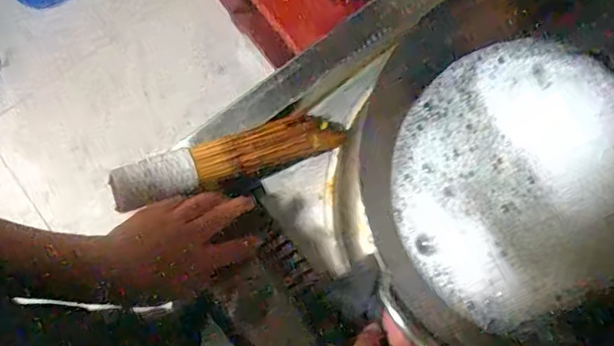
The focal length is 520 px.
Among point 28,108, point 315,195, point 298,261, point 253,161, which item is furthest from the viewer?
point 28,108

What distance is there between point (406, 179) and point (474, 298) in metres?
0.140

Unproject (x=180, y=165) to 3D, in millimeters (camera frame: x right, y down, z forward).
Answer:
(-142, -9, 587)

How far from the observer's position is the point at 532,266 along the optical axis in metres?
0.537

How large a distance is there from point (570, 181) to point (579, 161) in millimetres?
26

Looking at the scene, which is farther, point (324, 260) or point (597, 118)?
point (324, 260)

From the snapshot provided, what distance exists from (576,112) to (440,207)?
0.192m

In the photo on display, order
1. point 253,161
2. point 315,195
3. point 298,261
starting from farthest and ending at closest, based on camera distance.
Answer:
1. point 315,195
2. point 253,161
3. point 298,261

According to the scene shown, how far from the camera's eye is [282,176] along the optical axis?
70.5 cm

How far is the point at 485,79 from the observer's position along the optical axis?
1.940 feet

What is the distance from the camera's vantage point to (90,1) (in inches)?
65.00

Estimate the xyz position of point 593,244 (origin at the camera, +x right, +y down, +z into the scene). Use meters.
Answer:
(0.299, 0.074, 0.541)

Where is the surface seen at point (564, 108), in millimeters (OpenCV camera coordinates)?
(289, -73, 585)

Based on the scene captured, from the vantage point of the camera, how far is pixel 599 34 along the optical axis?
1.921ft

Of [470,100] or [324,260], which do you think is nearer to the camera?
[470,100]

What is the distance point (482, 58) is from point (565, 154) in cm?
14.2

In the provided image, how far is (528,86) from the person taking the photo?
23.22 inches

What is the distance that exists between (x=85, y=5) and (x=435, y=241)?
150.8 cm

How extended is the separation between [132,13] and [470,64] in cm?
136.3

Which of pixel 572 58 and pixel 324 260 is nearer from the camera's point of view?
pixel 572 58

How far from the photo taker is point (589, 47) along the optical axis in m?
0.591

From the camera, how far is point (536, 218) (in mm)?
553

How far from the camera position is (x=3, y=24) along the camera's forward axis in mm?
1669
